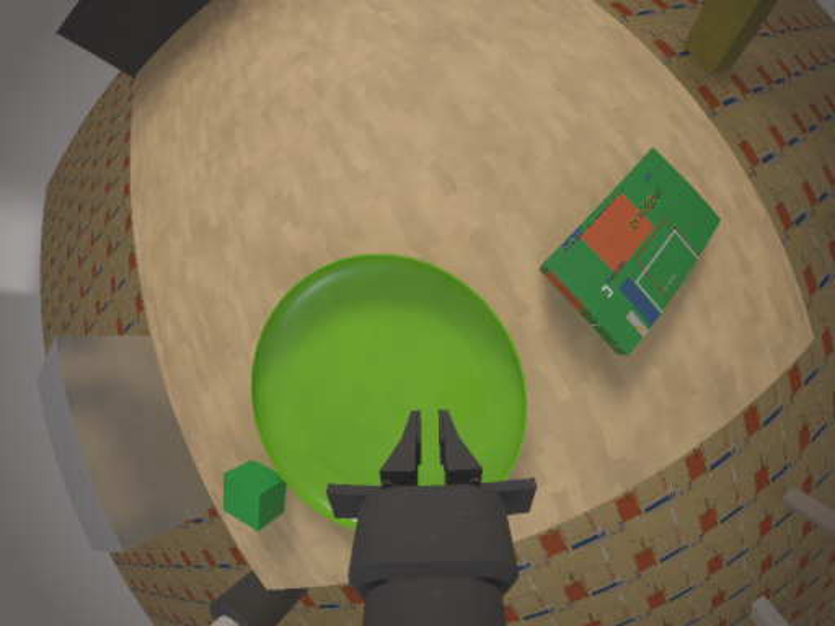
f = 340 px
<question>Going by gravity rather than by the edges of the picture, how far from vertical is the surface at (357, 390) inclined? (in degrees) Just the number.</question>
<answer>90</answer>
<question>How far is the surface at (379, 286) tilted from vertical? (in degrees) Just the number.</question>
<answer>70</answer>
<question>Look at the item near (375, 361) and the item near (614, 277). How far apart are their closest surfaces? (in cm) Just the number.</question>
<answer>5</answer>
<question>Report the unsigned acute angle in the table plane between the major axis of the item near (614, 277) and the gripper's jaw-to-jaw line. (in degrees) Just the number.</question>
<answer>42</answer>
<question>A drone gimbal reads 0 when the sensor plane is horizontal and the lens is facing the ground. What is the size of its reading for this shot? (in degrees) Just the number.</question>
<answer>14</answer>
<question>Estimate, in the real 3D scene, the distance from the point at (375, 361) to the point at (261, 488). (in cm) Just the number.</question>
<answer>16</answer>
